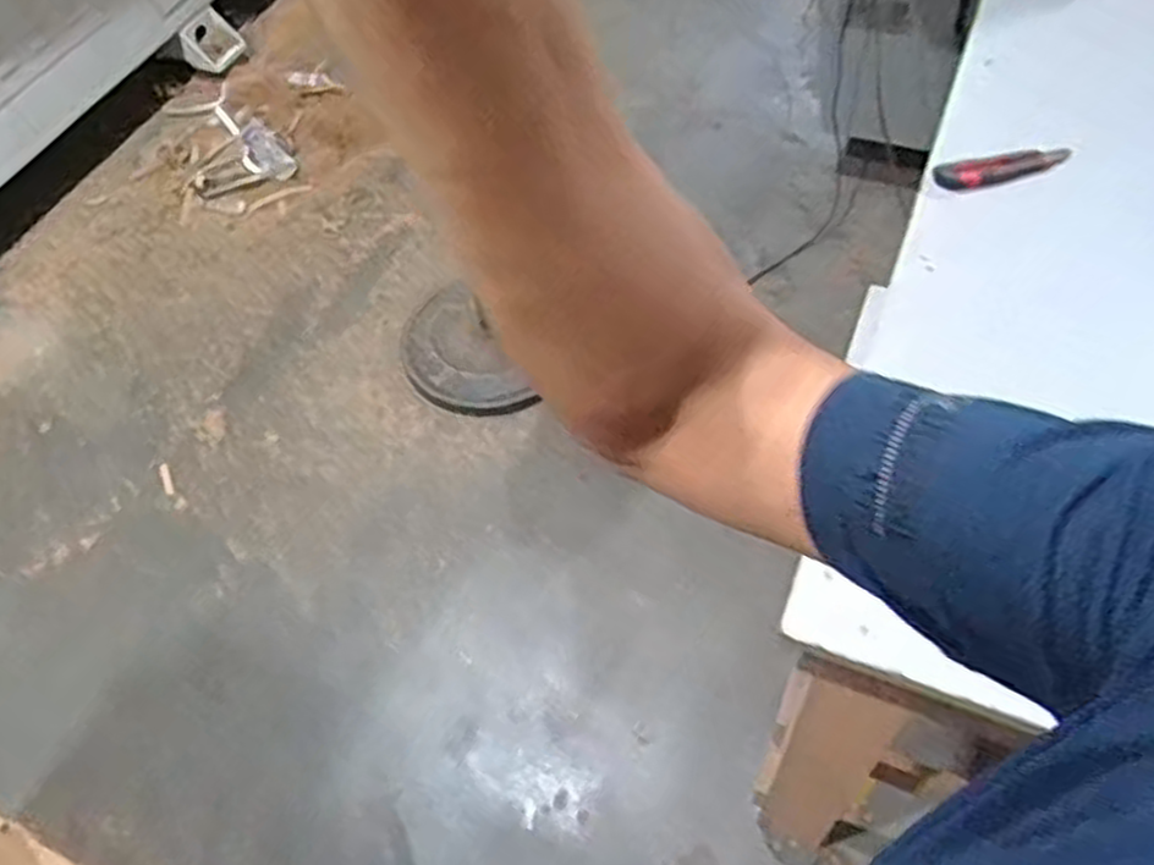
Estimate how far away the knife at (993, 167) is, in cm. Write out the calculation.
Opposite edges: (933, 181), (1069, 156)
Real size across the view ≈ 16.8 cm
Size in the image = sqrt((1069 - 933)^2 + (181 - 156)^2) = 138 px
Focal length ≈ 900 px
Distance = focal length * real size / size in the image = 900 * 16.8 / 138 = 109.6 cm
